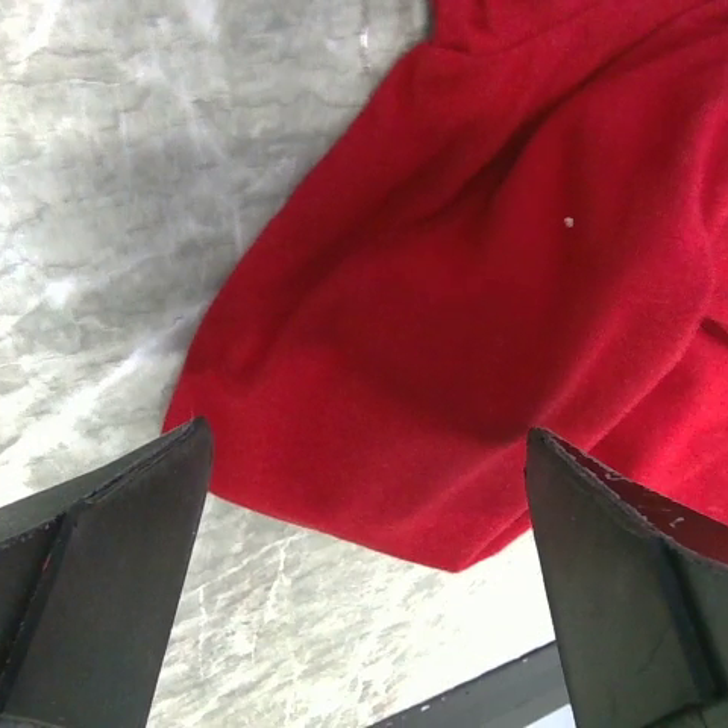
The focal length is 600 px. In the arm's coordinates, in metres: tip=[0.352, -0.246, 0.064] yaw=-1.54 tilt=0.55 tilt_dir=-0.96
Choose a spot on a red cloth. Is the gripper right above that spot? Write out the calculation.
Red cloth: pixel (593, 213)
Going straight down, the gripper lands at: (341, 401)
Error right in the image: about 0.060 m
Error up in the image: about 0.050 m
Image right, in the arm's axes = (cos(yaw), sin(yaw)) = (cos(-1.54), sin(-1.54)) = (0.031, -1.000)
Image up, in the arm's axes = (-sin(yaw), cos(yaw)) = (1.000, 0.031)
Move = error right * image right + error up * image up = 0.060 * (0.031, -1.000) + 0.050 * (1.000, 0.031) = (0.052, -0.058) m
Goal = tip + move = (0.352, -0.246) + (0.052, -0.058) = (0.404, -0.304) m
Distance to move = sqrt(0.052^2 + (-0.058)^2) = 0.078 m
Lined up (within 0.02 m)? 0.078 >= 0.02, so no
